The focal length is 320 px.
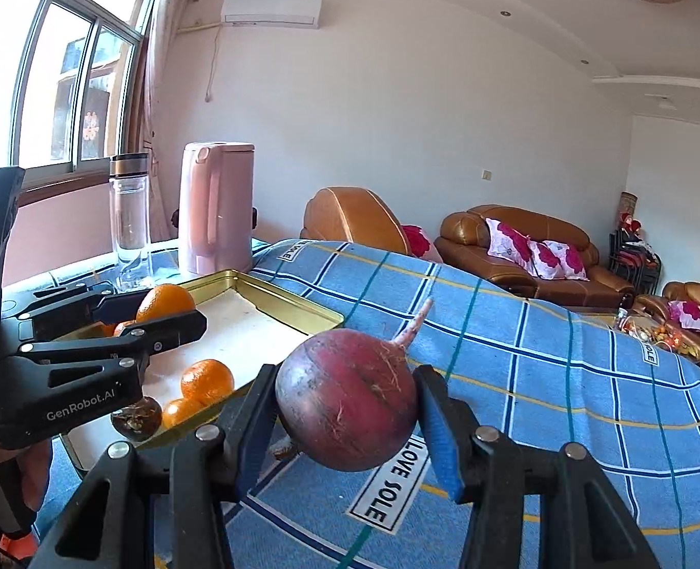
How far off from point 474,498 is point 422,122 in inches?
110.15

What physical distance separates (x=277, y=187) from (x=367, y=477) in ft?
8.124

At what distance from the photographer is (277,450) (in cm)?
21.1

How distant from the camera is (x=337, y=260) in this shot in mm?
511

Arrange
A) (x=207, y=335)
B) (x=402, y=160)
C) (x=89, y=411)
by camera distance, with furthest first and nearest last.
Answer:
(x=402, y=160)
(x=207, y=335)
(x=89, y=411)

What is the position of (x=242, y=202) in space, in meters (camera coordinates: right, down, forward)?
(-0.176, -0.135, 0.483)

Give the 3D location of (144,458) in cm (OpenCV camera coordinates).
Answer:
(-5.4, 4.6, 6.1)

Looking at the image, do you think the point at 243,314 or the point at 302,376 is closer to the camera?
the point at 302,376

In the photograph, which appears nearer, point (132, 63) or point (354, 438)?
point (354, 438)

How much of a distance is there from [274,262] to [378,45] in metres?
2.511

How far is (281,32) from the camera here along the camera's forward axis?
1893mm

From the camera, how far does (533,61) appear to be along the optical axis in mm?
2224

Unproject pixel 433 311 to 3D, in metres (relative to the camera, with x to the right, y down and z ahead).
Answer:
(0.115, 0.037, 0.423)

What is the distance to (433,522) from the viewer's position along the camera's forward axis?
0.163m

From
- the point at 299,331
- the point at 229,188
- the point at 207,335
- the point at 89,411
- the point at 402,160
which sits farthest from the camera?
the point at 402,160

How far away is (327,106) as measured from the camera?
2227 mm

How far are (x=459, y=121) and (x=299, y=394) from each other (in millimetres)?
2943

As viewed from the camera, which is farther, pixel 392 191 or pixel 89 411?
pixel 392 191

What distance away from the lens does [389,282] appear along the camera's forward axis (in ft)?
1.539

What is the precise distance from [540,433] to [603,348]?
0.194 meters

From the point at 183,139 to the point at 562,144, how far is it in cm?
372.0

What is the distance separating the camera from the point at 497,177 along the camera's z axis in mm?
2661

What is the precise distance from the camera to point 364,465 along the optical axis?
0.088 metres
